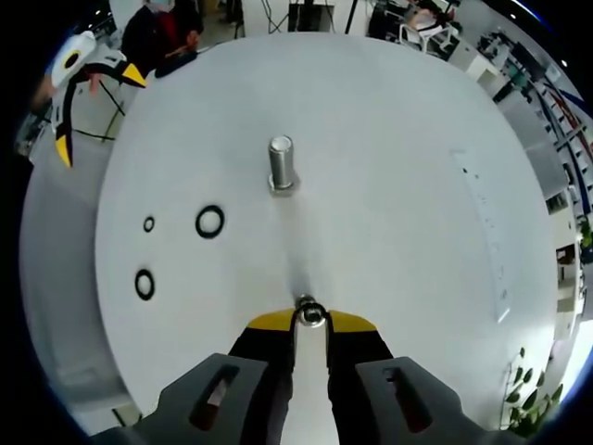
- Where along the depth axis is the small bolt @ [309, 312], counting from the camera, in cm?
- 11.6 centimeters
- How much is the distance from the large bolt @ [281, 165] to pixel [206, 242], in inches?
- 4.1 inches
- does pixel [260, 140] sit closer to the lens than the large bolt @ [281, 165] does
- nope
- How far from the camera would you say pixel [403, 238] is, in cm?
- 18.9 centimeters
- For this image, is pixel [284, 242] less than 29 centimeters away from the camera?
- yep
